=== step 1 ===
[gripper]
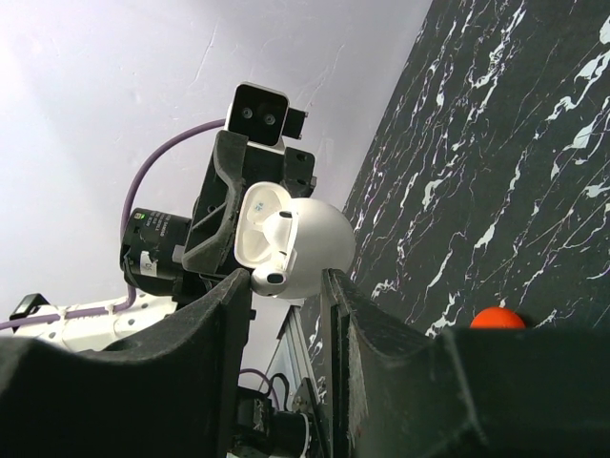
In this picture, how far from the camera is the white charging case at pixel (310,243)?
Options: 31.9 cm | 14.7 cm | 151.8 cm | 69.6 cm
14.7 cm

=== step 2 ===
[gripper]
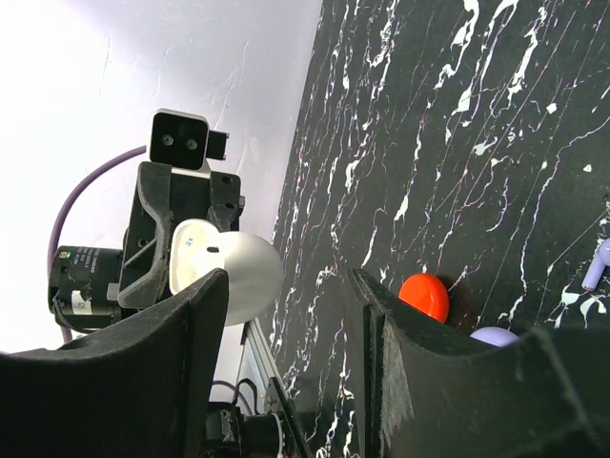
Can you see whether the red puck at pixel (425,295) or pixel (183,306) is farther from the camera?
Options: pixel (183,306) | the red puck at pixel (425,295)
the red puck at pixel (425,295)

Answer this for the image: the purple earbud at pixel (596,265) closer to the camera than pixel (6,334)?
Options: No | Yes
Yes

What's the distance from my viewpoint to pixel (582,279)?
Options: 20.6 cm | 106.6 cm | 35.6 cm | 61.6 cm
20.6 cm

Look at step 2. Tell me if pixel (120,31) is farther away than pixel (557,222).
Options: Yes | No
Yes

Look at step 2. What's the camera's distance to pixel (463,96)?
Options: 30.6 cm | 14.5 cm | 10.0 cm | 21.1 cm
30.6 cm

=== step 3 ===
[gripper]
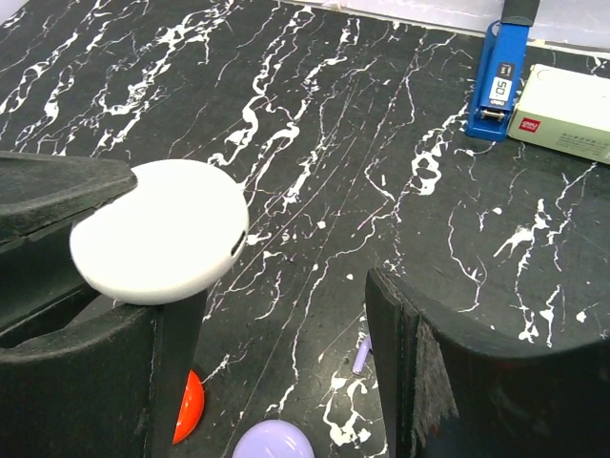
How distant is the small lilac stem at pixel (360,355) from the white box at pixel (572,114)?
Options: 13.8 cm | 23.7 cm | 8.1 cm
23.7 cm

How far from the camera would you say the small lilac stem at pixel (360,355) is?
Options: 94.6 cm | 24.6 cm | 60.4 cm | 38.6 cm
24.6 cm

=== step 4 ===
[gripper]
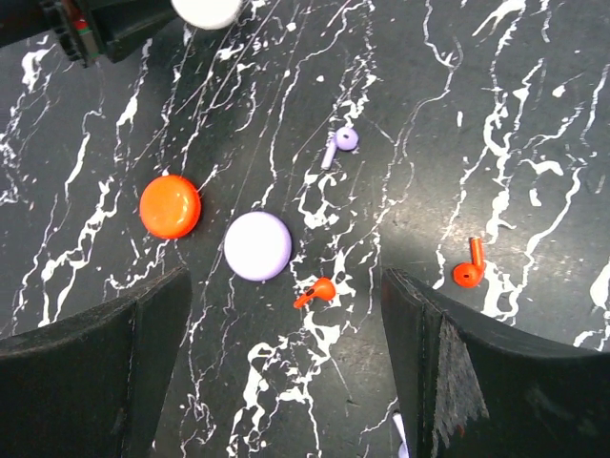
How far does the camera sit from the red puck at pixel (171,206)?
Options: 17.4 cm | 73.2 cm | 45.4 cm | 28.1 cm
28.1 cm

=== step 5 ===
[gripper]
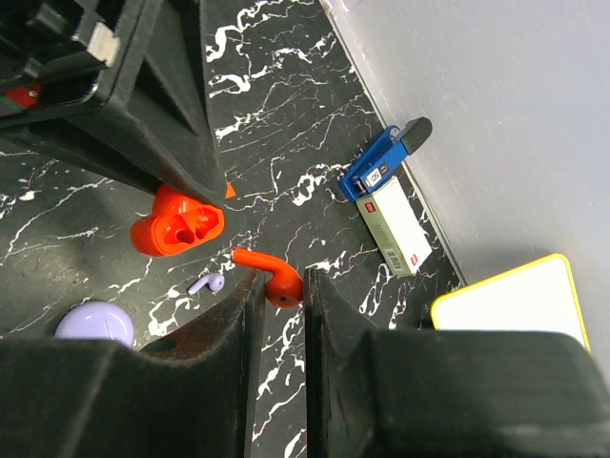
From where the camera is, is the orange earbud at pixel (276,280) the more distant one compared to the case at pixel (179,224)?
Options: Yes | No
No

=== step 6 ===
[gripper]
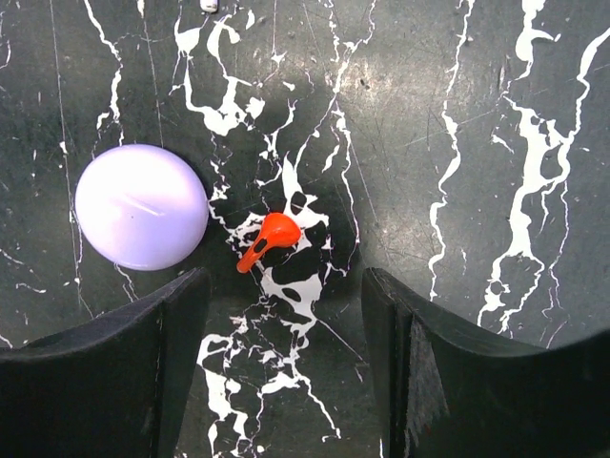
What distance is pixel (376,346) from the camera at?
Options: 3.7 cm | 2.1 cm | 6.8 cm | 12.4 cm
12.4 cm

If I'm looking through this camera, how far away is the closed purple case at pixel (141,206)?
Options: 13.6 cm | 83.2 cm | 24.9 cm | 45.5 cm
13.6 cm

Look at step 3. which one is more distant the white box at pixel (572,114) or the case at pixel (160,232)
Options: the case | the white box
the white box

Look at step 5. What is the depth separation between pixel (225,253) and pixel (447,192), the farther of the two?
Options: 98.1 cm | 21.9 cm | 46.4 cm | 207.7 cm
21.9 cm

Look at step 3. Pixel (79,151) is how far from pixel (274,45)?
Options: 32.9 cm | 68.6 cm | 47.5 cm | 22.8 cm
22.8 cm

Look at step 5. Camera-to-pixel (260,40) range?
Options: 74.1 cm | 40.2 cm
40.2 cm

